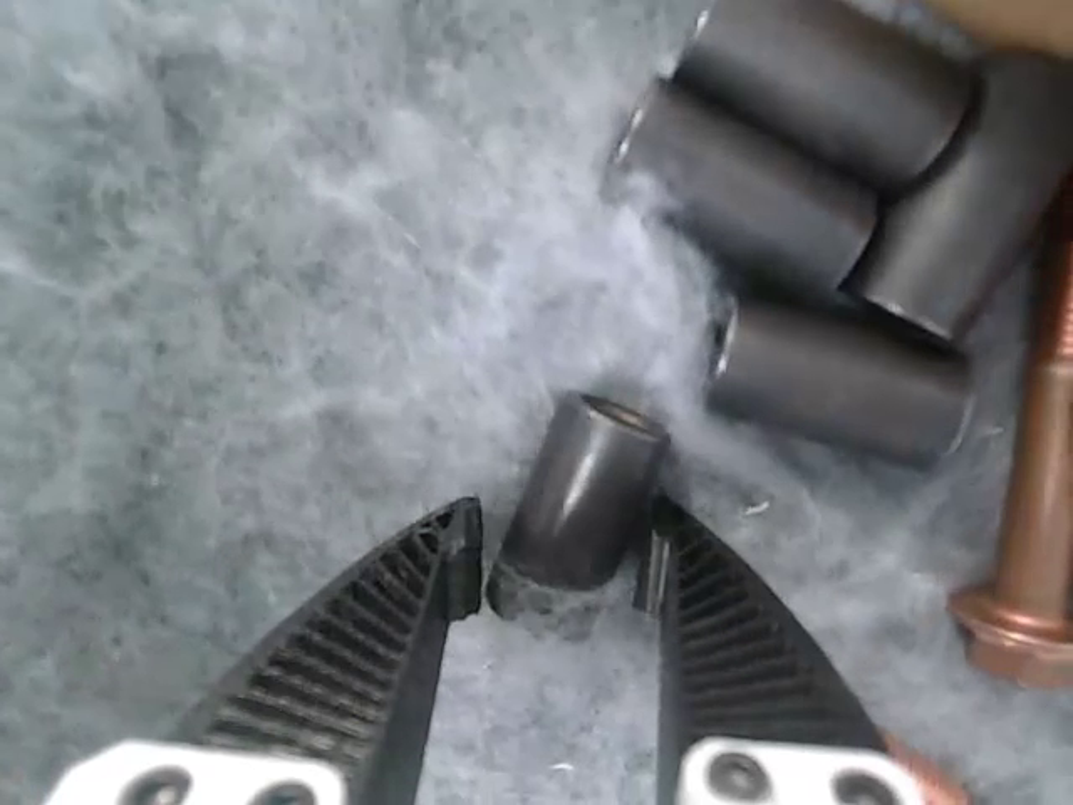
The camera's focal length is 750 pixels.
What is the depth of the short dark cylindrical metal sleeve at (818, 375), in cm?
10.4
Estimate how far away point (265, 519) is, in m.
0.133
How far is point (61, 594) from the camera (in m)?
0.138
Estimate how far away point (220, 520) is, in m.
0.134
